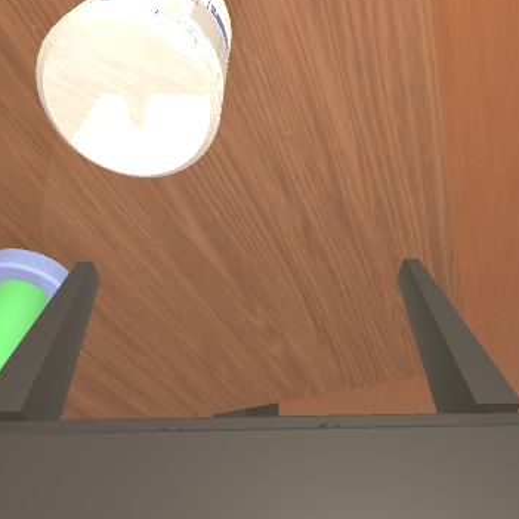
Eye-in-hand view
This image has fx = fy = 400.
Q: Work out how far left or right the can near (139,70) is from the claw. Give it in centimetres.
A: left 4 centimetres
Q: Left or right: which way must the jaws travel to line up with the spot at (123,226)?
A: left
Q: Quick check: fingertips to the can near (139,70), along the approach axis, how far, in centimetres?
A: 6 centimetres
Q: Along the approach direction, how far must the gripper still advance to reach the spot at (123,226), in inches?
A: 7 inches
